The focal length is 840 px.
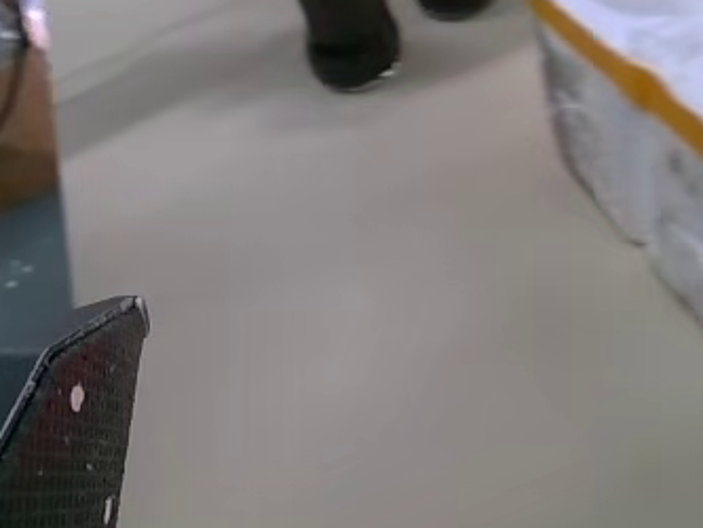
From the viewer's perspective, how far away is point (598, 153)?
13.44 inches

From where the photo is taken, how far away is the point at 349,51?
46.3 cm

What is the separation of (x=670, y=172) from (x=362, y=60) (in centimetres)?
22.3

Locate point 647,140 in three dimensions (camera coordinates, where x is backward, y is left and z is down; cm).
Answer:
(-29.5, -10.3, -4.3)

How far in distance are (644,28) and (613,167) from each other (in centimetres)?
6.4

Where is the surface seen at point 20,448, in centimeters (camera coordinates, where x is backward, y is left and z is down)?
(-6.5, 2.7, 1.5)

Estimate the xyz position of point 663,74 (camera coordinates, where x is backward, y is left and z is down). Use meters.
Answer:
(-0.270, -0.100, -0.060)

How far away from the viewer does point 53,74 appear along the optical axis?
1.931 ft

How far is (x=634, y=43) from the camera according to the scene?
28.4 centimetres

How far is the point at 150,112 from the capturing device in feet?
1.731

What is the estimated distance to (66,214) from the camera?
47.4 cm

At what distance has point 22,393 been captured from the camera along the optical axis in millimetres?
69

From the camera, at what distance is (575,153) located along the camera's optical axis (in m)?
0.366

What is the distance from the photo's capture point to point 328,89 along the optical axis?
50.1cm
